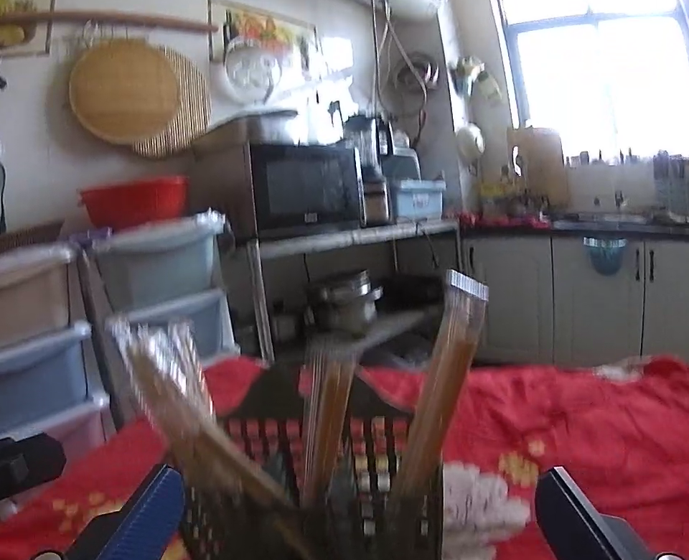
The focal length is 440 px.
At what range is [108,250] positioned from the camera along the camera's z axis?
0.83 metres

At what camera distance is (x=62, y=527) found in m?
0.32

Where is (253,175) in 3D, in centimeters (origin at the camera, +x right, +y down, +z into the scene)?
(-23.4, -27.6, 111.2)

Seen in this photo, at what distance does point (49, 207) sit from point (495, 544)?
1240 millimetres

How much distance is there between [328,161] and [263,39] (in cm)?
74.5

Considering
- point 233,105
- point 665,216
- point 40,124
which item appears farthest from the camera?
point 665,216

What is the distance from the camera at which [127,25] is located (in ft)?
3.71

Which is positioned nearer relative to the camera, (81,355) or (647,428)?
(647,428)

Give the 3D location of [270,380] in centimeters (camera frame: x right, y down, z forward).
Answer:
(-5.0, 6.6, 28.7)

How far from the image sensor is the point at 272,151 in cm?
115.1

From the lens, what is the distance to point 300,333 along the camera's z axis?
148.3 cm

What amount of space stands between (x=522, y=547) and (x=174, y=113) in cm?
140.9

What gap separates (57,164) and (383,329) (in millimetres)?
1183

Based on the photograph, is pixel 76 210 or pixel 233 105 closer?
pixel 76 210

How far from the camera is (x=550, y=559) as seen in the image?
0.765 ft

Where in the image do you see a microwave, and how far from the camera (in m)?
(303, 187), 1.224 m

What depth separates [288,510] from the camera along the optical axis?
219 mm

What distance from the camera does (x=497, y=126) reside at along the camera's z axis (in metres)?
2.28
